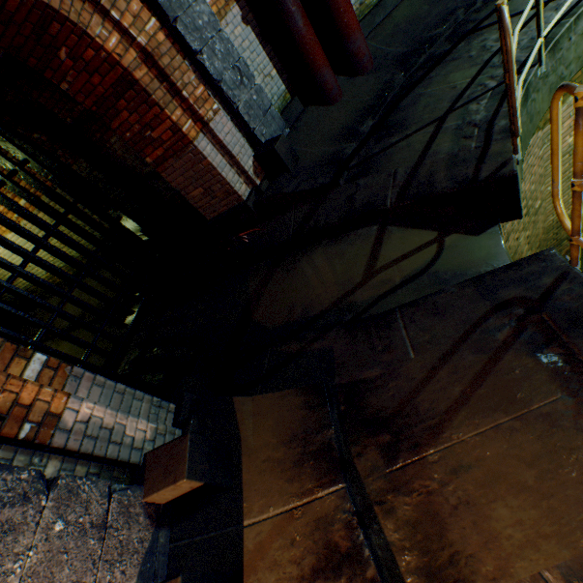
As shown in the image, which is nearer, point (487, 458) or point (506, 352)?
point (487, 458)

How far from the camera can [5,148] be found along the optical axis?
5.19 meters

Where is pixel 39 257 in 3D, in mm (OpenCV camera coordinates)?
(-4003, -530, 5004)

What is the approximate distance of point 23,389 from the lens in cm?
200

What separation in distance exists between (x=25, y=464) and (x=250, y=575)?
5.16ft

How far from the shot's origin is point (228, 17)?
4.58m

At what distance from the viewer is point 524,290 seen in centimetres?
223

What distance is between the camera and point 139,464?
2378mm

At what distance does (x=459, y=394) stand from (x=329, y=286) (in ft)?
6.22

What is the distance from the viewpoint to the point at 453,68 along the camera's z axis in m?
4.39

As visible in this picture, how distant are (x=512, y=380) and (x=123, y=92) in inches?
198

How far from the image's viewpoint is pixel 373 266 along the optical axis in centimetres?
343

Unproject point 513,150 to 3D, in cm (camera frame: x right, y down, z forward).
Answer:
(213, -134, 294)

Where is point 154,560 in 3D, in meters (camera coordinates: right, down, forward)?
(-0.90, 1.77, 2.02)

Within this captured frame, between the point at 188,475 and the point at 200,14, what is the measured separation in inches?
208

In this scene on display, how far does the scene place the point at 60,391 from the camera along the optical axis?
217 centimetres

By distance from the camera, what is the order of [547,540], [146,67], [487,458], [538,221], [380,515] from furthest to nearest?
1. [538,221]
2. [146,67]
3. [380,515]
4. [487,458]
5. [547,540]

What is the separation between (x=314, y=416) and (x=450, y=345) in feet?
3.85

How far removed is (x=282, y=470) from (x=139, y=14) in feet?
16.4

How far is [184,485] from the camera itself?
2128 millimetres

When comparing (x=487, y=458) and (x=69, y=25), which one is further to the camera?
(x=69, y=25)

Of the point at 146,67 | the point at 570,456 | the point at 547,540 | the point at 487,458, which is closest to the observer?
the point at 547,540

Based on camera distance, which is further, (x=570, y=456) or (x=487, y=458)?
(x=487, y=458)
